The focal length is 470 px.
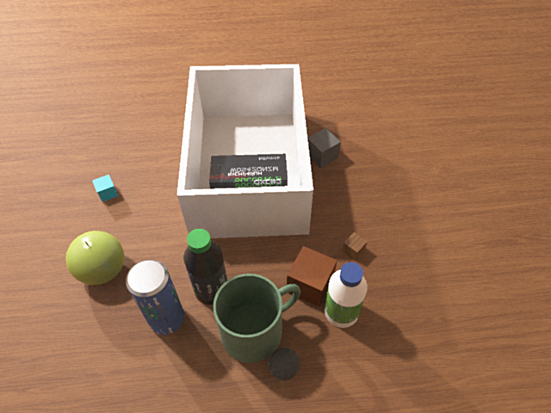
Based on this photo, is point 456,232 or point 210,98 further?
point 210,98

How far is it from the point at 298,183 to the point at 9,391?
53.8 cm

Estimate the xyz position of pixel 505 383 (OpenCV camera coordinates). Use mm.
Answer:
(321, 246, 643)

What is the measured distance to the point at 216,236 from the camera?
784 mm

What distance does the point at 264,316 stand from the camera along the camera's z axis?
701mm

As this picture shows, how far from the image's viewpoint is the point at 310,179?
2.323ft

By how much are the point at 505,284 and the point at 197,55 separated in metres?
0.802

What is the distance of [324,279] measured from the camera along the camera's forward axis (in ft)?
2.227

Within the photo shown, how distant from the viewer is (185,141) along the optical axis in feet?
2.482

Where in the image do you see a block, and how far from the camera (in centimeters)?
[323, 147], 85.0 centimeters

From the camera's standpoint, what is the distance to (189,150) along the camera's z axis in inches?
30.18

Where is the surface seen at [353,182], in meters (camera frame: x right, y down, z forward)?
(0.143, -0.044, 0.858)

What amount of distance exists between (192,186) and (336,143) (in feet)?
0.896

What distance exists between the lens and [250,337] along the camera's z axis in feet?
1.929

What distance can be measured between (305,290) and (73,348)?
1.123 feet

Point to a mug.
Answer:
[251,315]

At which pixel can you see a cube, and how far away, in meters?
(105,188), 0.818 meters

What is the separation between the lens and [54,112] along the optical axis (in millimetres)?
974

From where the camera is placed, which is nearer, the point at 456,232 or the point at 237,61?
the point at 456,232

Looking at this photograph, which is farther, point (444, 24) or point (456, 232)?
point (444, 24)
